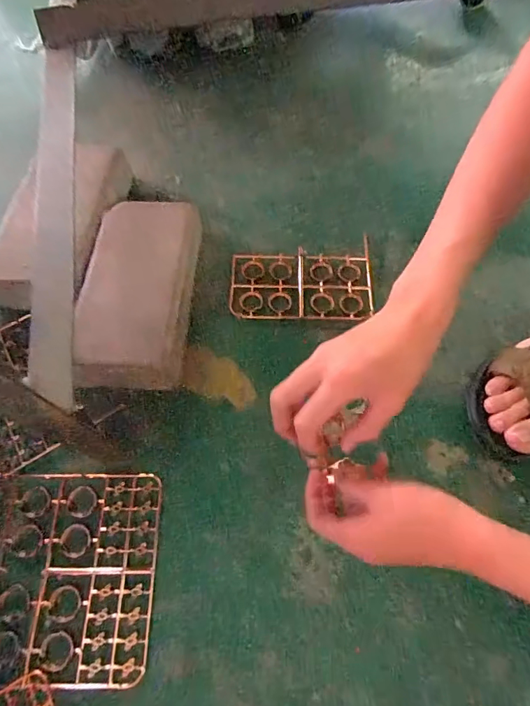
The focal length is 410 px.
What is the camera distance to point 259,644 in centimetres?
35.0

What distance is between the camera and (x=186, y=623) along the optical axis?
35.5cm

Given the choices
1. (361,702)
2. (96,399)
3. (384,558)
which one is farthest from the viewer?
(96,399)

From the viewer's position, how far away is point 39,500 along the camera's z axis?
39.8 cm

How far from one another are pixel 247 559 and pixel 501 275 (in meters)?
0.44

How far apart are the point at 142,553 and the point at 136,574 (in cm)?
1.7

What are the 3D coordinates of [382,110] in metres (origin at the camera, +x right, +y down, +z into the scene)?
(0.177, -0.364, 0.622)

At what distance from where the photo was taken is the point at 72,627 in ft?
1.15

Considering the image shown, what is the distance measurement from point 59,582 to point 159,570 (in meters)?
0.09

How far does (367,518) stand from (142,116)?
714mm

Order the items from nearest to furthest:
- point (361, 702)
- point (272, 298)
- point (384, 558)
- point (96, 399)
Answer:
point (384, 558), point (361, 702), point (96, 399), point (272, 298)

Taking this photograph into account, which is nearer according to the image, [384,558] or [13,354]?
[384,558]

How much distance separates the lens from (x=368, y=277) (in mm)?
505

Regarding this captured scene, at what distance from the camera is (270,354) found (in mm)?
464

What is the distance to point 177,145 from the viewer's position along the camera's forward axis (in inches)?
23.47

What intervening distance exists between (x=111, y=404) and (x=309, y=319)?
0.24m

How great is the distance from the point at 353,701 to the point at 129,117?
82.4 centimetres

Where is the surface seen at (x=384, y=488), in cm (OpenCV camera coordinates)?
(8.9, 10.1, 30.8)

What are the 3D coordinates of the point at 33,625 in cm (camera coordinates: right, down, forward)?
(-19.7, 23.2, 35.3)

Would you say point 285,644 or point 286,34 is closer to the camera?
point 285,644

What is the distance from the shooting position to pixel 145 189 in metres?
0.58

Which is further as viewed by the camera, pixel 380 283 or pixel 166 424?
pixel 380 283

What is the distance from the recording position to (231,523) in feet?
1.28
